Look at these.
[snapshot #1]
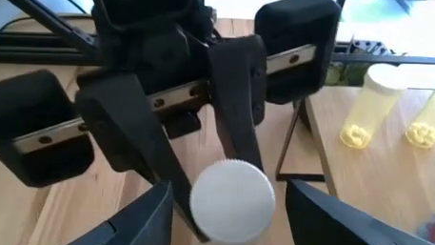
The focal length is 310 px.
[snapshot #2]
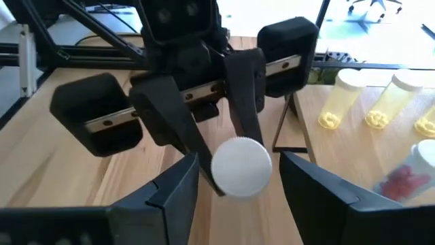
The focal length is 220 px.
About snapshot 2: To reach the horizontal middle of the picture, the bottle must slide left.
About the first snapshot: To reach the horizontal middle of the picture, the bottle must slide left.
